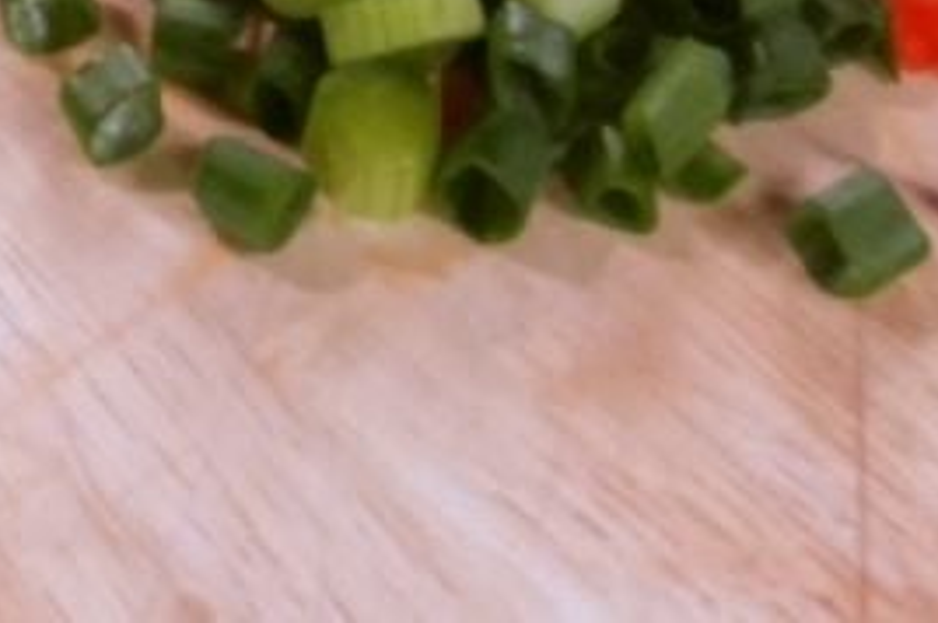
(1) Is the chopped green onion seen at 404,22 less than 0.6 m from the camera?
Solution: Yes.
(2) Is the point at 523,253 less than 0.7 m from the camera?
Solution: Yes.
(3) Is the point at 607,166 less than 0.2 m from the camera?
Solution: No.
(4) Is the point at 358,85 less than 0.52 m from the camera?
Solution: Yes.
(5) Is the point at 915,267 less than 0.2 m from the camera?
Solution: No.
